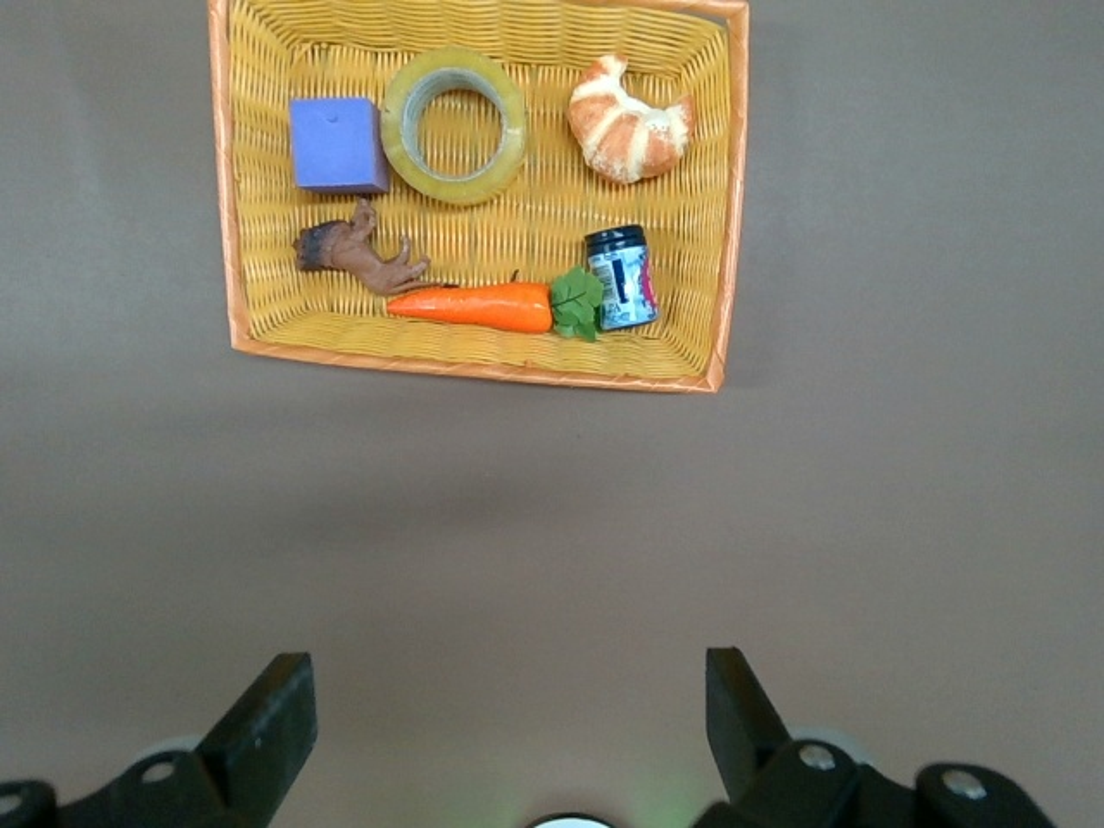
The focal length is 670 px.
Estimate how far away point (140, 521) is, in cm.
62.6
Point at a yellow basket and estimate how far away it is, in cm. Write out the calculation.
Location: (278, 50)
Edges: (219, 195), (740, 195)
Span in pixels = 740 - 219 = 521 px
Real span ≈ 39.4 cm
Distance from the camera = focal length × real span / span in pixels = 670 × 39.4 / 521 = 50.7 cm
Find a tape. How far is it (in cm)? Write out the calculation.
Location: (435, 73)
Edges: (454, 47), (454, 202)
Span in pixels = 202 - 47 = 155 px
Real span ≈ 11.3 cm
Distance from the camera = focal length × real span / span in pixels = 670 × 11.3 / 155 = 48.8 cm
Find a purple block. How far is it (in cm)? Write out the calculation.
Location: (338, 156)
Edges: (339, 99), (339, 192)
Span in pixels = 192 - 99 = 93 px
Real span ≈ 6.8 cm
Distance from the camera = focal length × real span / span in pixels = 670 × 6.8 / 93 = 49.0 cm
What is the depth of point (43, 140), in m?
0.562
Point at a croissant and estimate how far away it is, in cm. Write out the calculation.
Location: (630, 138)
Edges: (573, 94), (682, 155)
Span in pixels = √((682 - 573)² + (155 - 94)²) = 125 px
Real span ≈ 9.6 cm
Distance from the camera = focal length × real span / span in pixels = 670 × 9.6 / 125 = 51.5 cm
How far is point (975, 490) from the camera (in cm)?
60.6
